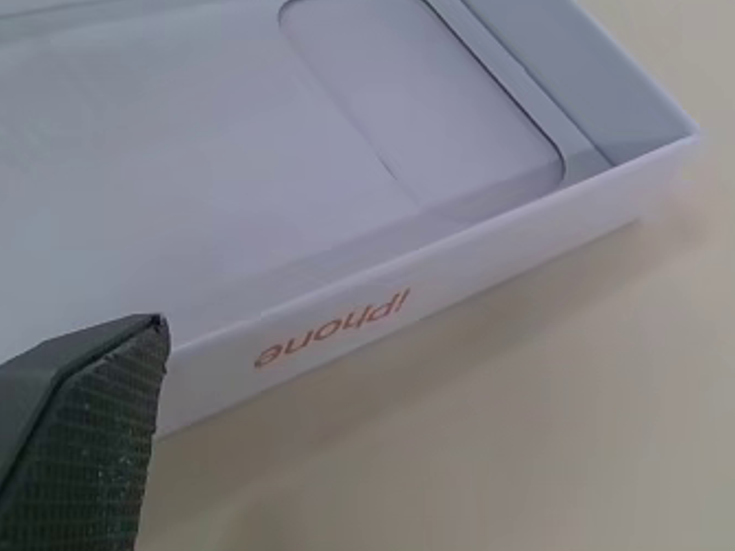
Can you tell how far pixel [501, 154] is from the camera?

19.7 centimeters

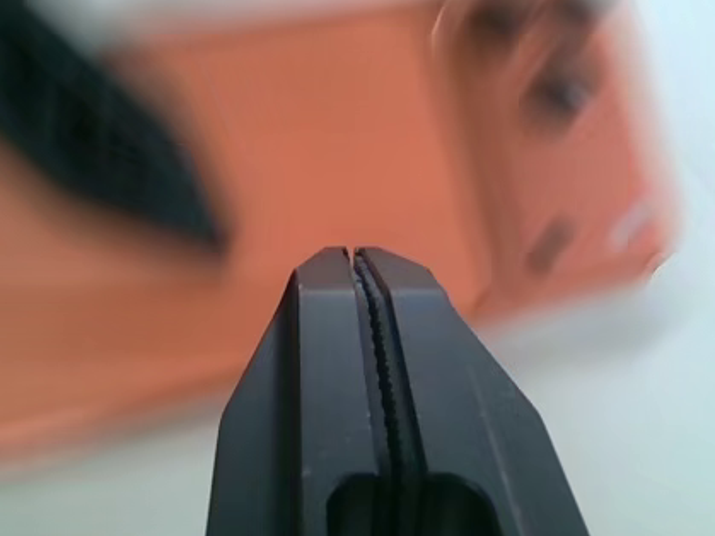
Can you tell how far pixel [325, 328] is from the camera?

7.0 centimeters

